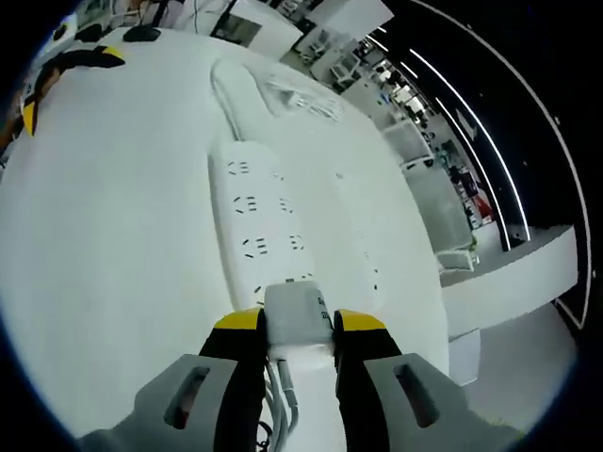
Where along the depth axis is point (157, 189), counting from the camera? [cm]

Approximately 17 cm.

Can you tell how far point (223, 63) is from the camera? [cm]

Approximately 31 cm.

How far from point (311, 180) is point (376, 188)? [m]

Approximately 0.26 m.

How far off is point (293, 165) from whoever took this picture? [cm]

Approximately 31 cm.

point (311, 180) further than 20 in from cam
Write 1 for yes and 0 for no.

0

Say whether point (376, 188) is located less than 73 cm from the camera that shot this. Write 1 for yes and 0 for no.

1

